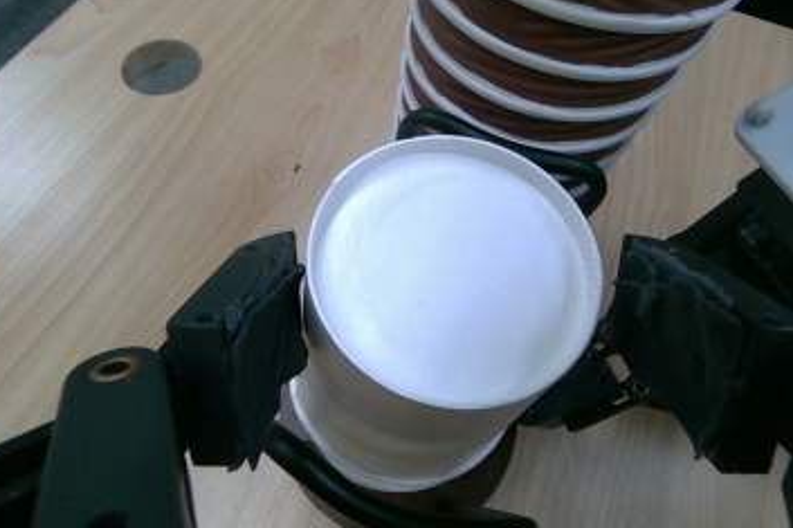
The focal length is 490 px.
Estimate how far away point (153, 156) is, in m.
0.283
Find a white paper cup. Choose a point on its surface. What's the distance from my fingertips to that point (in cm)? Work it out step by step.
Where the fingertips would meet: pixel (452, 267), depth ≈ 11.2 cm
White paper cup: pixel (452, 297), depth ≈ 8.6 cm
Forward = object depth - fingertip depth = 8.6 - 11.2 = -2.6 cm
Right of the fingertips ≈ -0.2 cm
Down from the fingertips ≈ 0.5 cm
Distance = √(forward² + right² + down²) = √((-2.6)² + (-0.2)² + 0.5²) = 2.7 cm
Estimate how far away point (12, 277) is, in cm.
24.4
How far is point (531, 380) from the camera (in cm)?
8.0
